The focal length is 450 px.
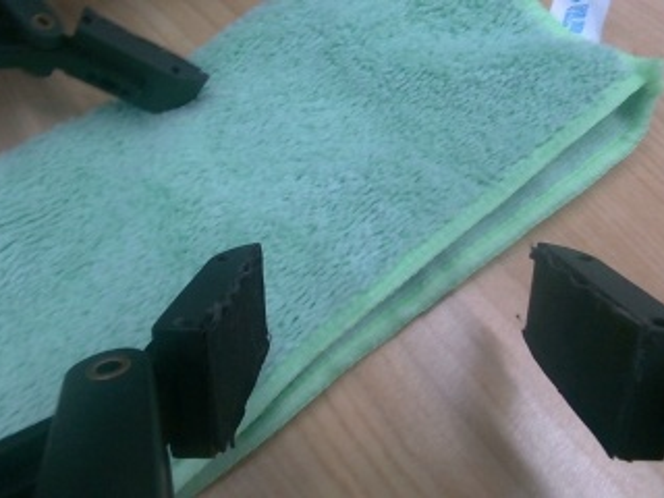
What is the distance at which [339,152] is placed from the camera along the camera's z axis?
0.475 ft

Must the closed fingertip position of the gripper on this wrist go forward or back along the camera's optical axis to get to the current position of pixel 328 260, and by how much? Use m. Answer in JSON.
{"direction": "forward", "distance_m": 0.018}

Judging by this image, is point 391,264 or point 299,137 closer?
point 391,264

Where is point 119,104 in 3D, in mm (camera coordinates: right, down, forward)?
(-76, -51, 165)

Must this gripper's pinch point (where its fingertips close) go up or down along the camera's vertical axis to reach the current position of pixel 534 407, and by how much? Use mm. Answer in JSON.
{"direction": "down", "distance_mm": 36}

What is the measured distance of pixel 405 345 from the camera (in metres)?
0.13

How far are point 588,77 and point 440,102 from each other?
47mm

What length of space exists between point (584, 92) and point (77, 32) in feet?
0.51

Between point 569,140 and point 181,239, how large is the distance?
0.401 feet

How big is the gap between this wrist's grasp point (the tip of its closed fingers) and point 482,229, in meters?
0.04

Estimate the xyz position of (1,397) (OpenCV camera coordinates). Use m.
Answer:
(-0.087, 0.039, 0.124)

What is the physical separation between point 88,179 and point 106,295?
0.04 meters

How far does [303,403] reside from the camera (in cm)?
12.3

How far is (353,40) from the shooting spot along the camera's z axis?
15.7 cm

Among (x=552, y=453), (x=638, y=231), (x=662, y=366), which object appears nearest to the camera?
(x=662, y=366)

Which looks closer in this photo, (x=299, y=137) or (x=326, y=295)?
(x=326, y=295)

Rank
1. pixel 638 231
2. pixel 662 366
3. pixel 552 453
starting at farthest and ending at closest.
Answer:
1. pixel 638 231
2. pixel 552 453
3. pixel 662 366

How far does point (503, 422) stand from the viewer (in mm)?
117

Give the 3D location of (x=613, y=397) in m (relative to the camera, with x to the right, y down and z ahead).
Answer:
(0.044, 0.023, 0.067)

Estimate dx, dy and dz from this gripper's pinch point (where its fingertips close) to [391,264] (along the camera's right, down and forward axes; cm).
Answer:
(0.1, -0.2, 1.5)

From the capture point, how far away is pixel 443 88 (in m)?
0.15

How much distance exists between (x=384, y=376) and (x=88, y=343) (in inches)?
3.19

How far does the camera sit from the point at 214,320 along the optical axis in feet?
0.23

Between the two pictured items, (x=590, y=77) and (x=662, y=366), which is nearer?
(x=662, y=366)

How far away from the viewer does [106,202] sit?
14.8 cm

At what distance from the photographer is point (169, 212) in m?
0.14

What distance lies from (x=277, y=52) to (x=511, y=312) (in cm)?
11.9
